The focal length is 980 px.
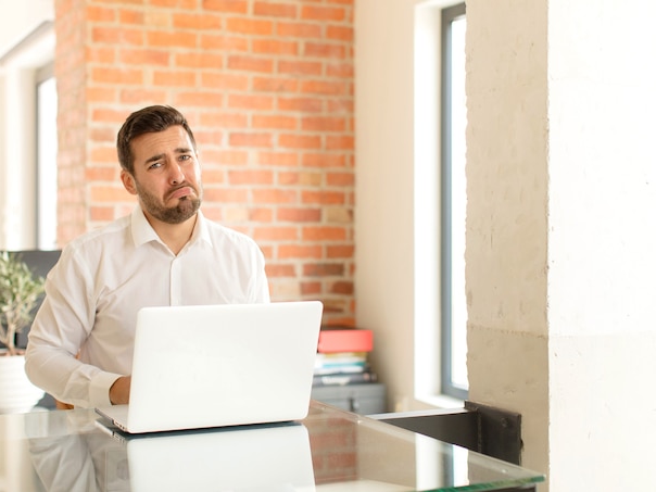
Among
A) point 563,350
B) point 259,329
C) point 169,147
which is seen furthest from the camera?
point 169,147

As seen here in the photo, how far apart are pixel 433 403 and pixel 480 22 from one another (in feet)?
6.50

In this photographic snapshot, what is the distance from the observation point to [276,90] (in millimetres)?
4480

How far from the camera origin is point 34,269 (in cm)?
400

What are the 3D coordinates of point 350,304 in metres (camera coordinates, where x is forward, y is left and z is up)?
(4.68, -0.11, -0.28)

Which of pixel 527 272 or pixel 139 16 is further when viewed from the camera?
pixel 139 16

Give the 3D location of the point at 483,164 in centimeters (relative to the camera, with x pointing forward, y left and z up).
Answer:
(241, -38, 20)

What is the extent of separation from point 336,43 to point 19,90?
4.43m

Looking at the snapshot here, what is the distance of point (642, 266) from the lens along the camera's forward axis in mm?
2296

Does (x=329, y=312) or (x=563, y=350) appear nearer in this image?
(x=563, y=350)

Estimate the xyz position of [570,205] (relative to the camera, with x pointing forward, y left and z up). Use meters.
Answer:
(2.20, -0.54, 0.09)

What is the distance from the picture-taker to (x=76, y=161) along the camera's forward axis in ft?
14.3

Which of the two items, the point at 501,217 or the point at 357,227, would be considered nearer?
the point at 501,217

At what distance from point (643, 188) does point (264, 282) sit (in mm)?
1209

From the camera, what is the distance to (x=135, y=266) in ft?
9.23

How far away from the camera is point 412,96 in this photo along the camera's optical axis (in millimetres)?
4141

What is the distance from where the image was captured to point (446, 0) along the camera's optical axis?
4020 millimetres

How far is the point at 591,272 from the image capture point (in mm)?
2225

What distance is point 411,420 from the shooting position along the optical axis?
2.28 m

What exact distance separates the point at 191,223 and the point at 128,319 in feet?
1.11

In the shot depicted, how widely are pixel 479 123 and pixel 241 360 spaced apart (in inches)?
37.3

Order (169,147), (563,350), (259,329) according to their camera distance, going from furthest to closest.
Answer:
1. (169,147)
2. (563,350)
3. (259,329)

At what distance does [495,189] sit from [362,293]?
231 centimetres
